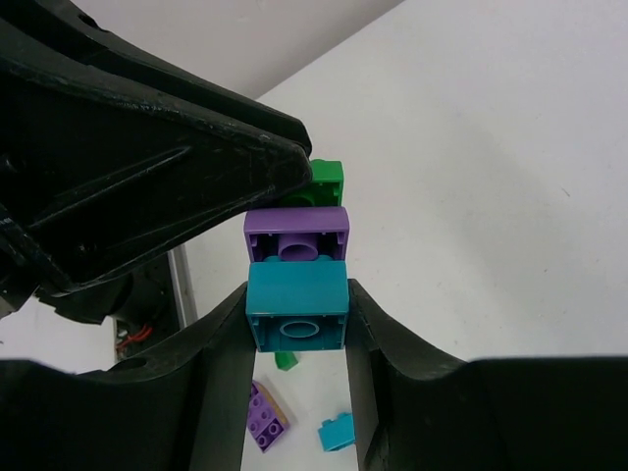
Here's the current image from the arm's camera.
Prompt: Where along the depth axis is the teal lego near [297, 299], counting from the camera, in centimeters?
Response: 12.4cm

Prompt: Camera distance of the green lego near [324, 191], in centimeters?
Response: 13.3cm

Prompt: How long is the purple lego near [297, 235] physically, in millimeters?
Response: 33mm

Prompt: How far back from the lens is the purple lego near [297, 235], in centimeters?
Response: 13.0cm

